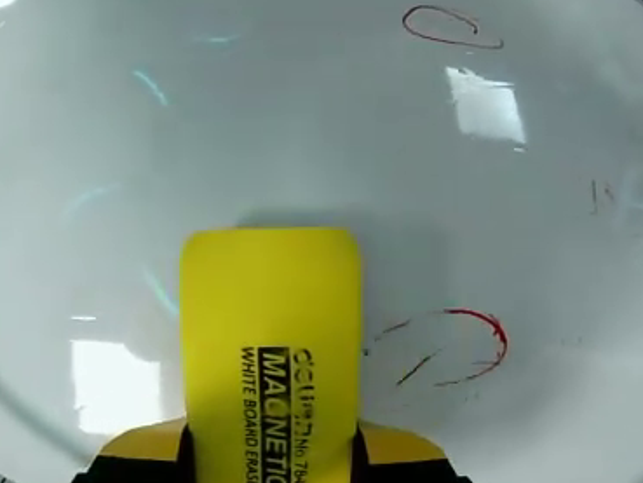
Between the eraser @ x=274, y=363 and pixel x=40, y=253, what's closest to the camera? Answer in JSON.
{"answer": "eraser @ x=274, y=363"}
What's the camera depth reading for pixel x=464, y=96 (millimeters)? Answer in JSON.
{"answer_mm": 143}
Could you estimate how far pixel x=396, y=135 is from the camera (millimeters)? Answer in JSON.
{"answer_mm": 136}
